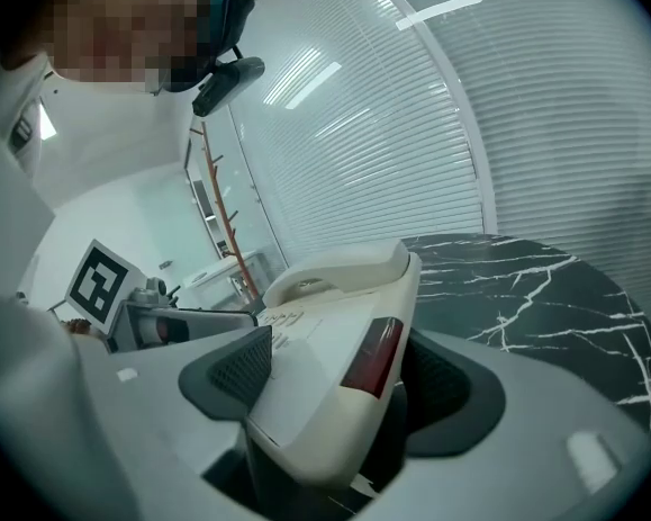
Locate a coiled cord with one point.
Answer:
I can't answer that: there isn't a coiled cord in the photo.
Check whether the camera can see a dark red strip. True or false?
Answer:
true
